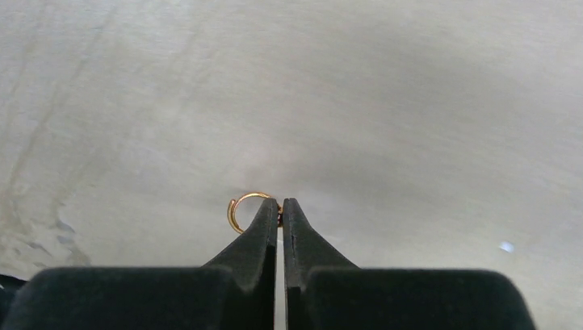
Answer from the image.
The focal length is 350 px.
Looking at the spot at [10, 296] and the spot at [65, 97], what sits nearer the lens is the spot at [65, 97].
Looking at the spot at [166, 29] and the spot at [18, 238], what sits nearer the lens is the spot at [166, 29].
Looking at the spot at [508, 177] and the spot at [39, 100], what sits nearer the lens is the spot at [39, 100].
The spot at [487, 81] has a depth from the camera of 16.4 cm.
